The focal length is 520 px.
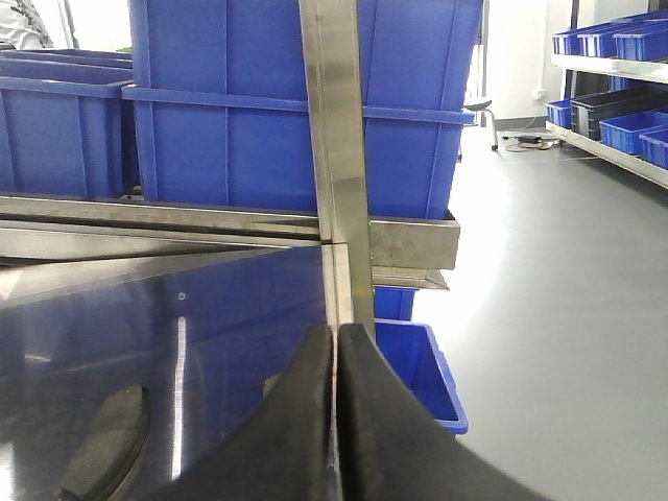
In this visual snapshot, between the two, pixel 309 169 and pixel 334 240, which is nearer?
pixel 334 240

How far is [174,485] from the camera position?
66 millimetres

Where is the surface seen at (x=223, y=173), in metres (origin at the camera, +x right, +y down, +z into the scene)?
(-0.157, -0.085, 0.736)

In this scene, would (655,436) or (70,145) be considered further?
(655,436)

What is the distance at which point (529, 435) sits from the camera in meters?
1.448

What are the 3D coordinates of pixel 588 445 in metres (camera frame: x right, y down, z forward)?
(0.684, 0.571, 1.397)

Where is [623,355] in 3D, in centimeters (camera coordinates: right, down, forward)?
(97.4, 41.1, 174.6)

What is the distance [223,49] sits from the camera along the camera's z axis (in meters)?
0.674

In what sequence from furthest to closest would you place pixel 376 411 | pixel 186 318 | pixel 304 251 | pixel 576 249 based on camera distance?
pixel 576 249, pixel 304 251, pixel 186 318, pixel 376 411

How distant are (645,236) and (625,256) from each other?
30.5cm

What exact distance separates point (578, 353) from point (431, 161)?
4.445ft

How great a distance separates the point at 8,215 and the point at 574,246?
2.500 meters

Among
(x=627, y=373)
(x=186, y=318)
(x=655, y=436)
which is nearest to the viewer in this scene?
(x=186, y=318)

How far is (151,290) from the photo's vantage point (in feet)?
1.890

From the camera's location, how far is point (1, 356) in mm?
466

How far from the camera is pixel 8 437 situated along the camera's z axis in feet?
1.203

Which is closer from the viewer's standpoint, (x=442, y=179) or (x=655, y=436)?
(x=442, y=179)

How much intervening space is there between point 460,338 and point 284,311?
1527 millimetres

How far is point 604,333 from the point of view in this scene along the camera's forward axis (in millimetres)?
1871

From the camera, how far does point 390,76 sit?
2.265 feet

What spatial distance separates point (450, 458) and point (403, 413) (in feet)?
0.046

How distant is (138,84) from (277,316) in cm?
39.5

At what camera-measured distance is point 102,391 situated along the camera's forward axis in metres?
0.409
